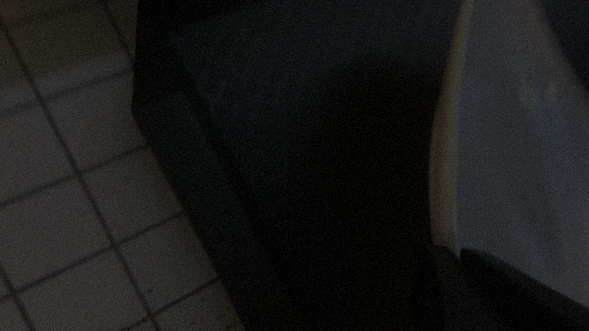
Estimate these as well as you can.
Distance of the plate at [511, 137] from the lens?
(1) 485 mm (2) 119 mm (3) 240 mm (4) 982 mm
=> 3
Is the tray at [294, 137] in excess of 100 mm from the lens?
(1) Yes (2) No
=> 1
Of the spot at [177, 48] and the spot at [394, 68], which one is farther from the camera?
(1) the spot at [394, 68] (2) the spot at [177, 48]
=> 1
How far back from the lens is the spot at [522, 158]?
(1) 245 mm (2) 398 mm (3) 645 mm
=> 1
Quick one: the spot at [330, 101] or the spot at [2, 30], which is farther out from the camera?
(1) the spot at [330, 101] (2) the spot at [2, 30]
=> 1
